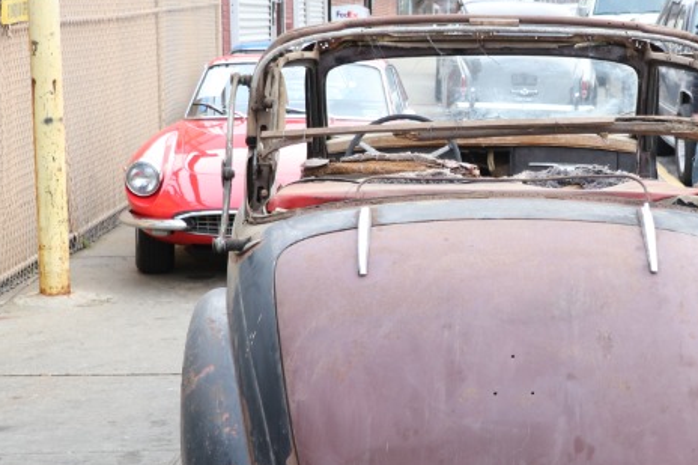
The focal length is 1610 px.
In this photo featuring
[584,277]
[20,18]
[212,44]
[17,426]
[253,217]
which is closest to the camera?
[584,277]

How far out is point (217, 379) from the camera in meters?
4.30

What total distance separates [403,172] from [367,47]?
74cm

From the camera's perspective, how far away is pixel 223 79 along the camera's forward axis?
1222cm

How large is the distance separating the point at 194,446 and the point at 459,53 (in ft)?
6.43

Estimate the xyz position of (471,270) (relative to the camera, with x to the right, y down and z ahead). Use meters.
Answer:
(0.31, 0.10, 4.10)

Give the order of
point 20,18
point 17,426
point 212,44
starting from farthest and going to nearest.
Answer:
point 212,44, point 20,18, point 17,426

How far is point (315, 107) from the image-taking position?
609cm

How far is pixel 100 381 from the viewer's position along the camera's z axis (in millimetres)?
7690

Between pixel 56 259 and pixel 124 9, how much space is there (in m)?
3.98

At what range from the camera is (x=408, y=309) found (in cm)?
404

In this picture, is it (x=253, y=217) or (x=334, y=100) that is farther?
(x=334, y=100)

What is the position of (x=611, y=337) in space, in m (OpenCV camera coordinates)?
(0.65, 0.26, 3.96)

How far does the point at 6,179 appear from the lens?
33.8ft

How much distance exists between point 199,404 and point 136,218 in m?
5.95

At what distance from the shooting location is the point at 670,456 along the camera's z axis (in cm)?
385

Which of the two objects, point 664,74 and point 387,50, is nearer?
point 387,50

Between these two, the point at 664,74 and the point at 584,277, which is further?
the point at 664,74

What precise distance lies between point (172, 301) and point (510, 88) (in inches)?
94.4

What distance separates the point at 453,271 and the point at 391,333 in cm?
24

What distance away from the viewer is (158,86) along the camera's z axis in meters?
15.1

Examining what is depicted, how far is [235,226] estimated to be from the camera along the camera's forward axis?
5151 millimetres

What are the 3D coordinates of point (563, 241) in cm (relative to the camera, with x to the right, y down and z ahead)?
(56, 2, 421)
